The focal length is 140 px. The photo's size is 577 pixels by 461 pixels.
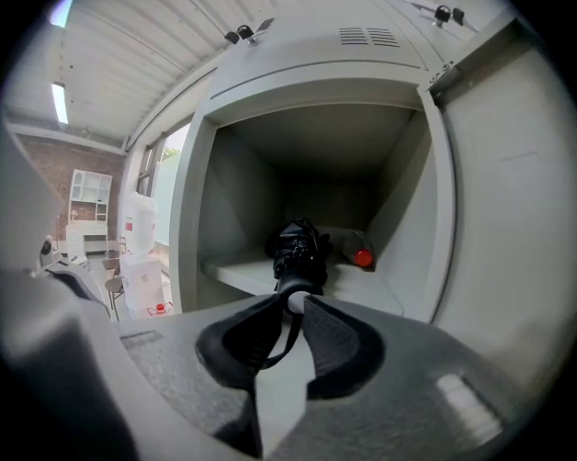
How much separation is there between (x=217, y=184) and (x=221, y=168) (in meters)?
0.030

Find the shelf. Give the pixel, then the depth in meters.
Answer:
(232, 274), 0.182 meters

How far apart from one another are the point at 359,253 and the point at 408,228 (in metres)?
0.111

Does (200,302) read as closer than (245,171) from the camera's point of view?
Yes

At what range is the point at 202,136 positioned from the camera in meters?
0.144

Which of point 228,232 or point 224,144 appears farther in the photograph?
point 228,232

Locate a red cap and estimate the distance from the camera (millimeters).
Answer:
(362, 258), 239 millimeters

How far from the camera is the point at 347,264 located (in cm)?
30.0

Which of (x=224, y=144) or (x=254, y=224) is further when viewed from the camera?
(x=254, y=224)

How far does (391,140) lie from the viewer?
164mm

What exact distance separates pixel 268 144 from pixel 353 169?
20.9 centimetres

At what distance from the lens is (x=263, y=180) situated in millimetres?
346

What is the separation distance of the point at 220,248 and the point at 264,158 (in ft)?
0.784

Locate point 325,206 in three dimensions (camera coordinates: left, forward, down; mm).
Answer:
(-126, 457, -82)

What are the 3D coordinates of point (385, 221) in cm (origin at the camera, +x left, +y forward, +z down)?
(-18.6, 23.5, -1.6)

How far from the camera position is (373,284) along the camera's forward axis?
189mm

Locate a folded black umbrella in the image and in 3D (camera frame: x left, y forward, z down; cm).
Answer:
(299, 252), at (-1.1, 14.8, 2.4)

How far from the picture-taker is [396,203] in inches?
7.36

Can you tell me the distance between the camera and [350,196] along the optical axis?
0.427 metres

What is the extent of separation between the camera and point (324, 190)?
0.454m
